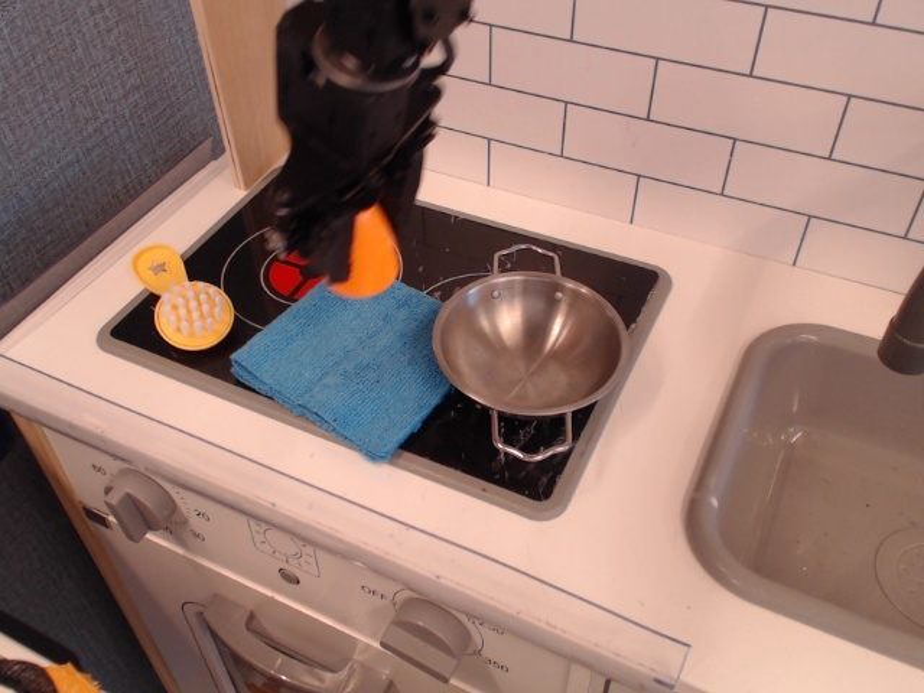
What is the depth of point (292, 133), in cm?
35.9
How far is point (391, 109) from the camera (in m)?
0.348
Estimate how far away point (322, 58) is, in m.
0.319
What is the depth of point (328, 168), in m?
0.351
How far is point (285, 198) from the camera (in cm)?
33.8
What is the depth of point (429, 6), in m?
0.302
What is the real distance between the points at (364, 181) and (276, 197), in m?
0.053
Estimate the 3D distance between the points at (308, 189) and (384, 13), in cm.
7.6
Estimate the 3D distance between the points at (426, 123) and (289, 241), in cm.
9.3
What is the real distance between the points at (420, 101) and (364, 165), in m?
0.048
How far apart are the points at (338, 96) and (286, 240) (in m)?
0.061
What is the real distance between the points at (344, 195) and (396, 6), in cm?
9.4
